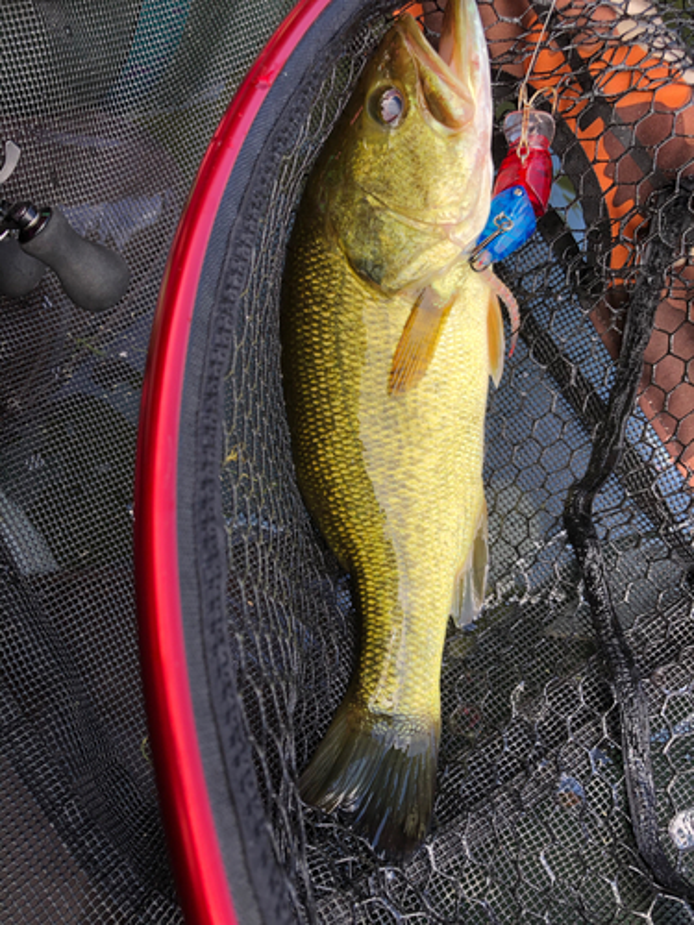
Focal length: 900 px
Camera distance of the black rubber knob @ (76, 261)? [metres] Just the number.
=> 0.286
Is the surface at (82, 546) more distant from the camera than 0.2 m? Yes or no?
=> yes
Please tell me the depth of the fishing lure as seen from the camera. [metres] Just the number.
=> 0.339
